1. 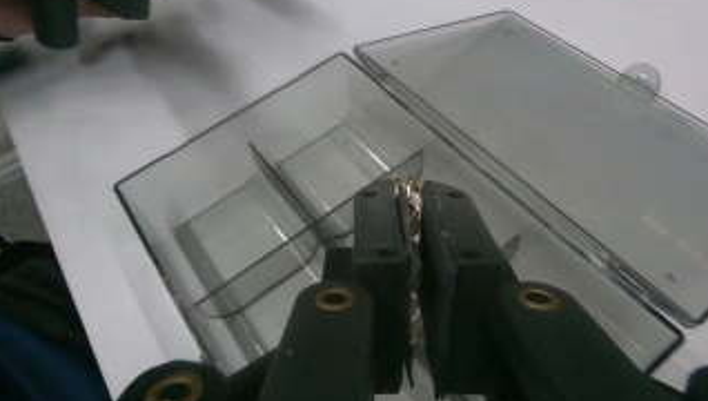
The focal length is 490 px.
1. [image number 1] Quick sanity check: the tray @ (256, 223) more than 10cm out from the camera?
Yes.
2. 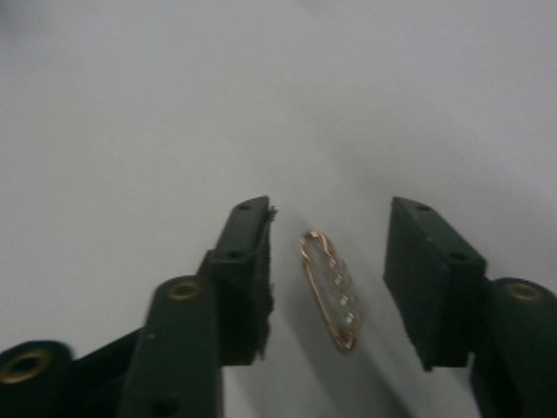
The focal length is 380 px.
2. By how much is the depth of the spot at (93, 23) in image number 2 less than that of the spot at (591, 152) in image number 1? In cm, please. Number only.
3.7
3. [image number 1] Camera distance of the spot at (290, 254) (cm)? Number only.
21.5
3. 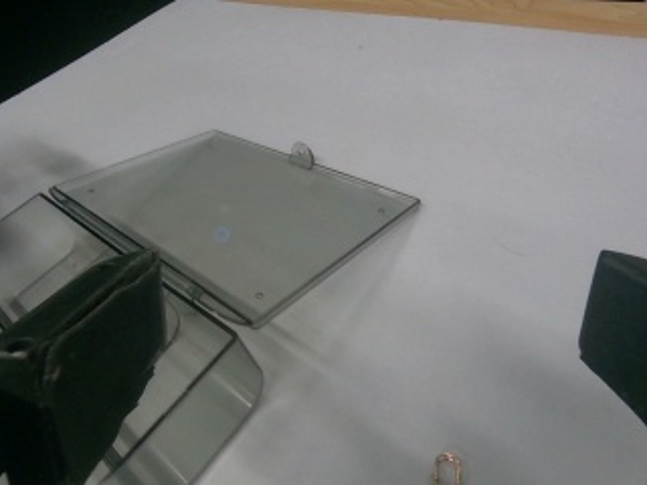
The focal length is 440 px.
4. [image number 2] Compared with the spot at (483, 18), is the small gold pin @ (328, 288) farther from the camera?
No.
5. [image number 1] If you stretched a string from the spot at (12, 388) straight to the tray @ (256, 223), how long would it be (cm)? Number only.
13.8
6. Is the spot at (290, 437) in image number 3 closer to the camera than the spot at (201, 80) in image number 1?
Yes.
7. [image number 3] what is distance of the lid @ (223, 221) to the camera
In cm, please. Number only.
27.2
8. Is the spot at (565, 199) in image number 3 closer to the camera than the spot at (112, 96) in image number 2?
No.
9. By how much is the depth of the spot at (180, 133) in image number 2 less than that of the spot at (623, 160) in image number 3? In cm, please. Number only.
7.8
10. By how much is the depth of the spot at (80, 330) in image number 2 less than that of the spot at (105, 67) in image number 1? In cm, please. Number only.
19.6
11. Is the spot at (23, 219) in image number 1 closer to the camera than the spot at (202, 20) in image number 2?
No.
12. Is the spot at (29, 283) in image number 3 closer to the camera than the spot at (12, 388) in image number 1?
No.
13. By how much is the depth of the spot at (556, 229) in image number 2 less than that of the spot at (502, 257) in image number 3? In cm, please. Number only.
9.4
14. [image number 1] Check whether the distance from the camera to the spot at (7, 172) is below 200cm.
Yes.
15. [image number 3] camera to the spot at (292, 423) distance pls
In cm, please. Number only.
17.9
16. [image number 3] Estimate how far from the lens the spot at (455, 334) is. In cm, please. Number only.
18.9
